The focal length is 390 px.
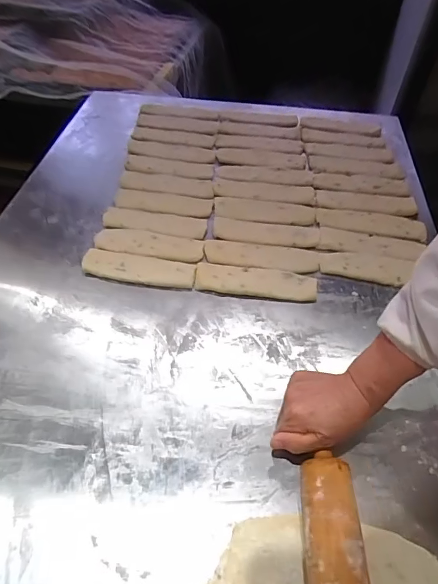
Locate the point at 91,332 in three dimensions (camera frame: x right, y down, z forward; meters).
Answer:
(-0.187, 0.059, 0.569)

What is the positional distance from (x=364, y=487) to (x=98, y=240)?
0.539m

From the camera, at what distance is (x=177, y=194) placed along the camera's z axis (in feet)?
2.542

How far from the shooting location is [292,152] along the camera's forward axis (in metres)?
0.880

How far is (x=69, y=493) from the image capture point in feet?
1.397

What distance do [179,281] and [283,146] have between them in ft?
1.541

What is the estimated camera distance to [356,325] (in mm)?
586

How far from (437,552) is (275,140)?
0.810 meters

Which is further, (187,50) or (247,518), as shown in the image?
(187,50)

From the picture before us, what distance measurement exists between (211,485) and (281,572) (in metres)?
0.106

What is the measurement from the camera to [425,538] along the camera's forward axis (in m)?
0.413

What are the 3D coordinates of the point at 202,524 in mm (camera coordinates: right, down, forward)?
(-17, 247, 413)

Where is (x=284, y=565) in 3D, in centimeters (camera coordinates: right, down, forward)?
(6.6, 27.5, 39.1)

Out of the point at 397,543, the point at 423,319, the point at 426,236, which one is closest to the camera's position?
the point at 423,319

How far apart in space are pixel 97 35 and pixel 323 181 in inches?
38.27

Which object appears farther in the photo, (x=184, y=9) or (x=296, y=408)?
(x=184, y=9)

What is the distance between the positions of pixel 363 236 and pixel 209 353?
1.191 feet

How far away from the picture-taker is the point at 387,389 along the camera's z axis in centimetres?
41.3

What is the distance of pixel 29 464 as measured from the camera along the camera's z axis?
44.8 centimetres

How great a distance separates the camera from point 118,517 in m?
0.415

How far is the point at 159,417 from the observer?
490 mm

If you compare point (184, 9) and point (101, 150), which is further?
point (184, 9)

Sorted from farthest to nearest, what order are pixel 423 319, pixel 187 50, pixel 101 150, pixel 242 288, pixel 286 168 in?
1. pixel 187 50
2. pixel 101 150
3. pixel 286 168
4. pixel 242 288
5. pixel 423 319
